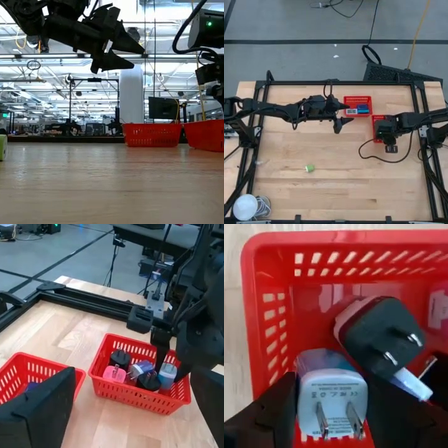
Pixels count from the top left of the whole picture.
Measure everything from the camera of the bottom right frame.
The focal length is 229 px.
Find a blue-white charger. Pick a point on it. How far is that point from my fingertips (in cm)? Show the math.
Where the fingertips would meet: pixel (328, 381), depth ≈ 10.9 cm
Blue-white charger: pixel (328, 395), depth ≈ 8.9 cm
Forward = object depth - fingertip depth = 8.9 - 10.9 = -2.0 cm
Right of the fingertips ≈ -0.2 cm
Down from the fingertips ≈ 0.2 cm
Total distance = sqrt(forward^2 + right^2 + down^2) = sqrt((-2.0)^2 + (-0.2)^2 + 0.2^2) = 2.0 cm
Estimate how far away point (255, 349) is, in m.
0.08
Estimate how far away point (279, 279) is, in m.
0.11
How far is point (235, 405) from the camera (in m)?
0.15
